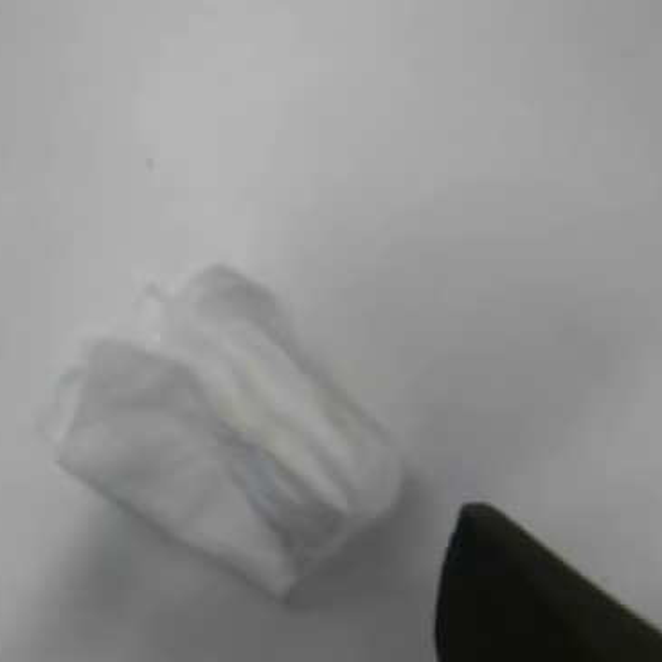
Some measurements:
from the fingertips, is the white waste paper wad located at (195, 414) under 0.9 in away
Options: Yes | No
No
